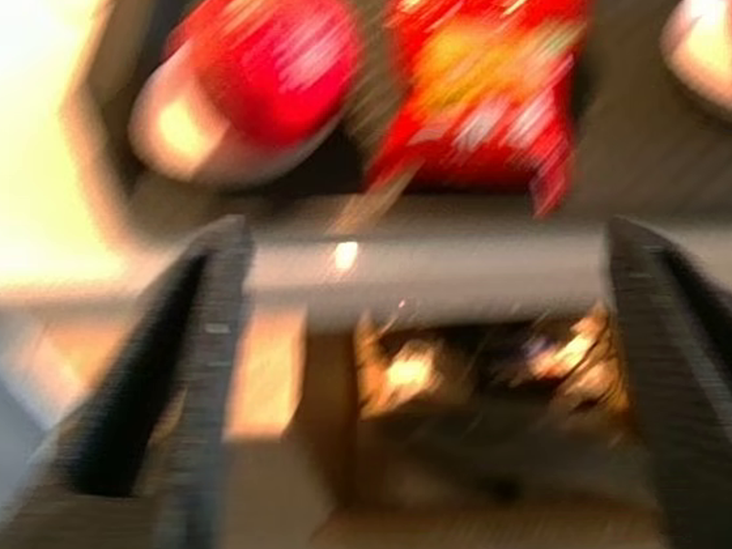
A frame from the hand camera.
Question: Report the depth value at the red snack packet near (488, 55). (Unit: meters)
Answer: 0.376 m

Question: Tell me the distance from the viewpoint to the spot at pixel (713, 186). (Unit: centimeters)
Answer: 37.4 cm

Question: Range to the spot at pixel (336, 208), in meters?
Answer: 0.388 m

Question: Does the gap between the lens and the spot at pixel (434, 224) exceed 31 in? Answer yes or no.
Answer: no

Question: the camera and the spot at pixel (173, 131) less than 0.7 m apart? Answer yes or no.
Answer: yes

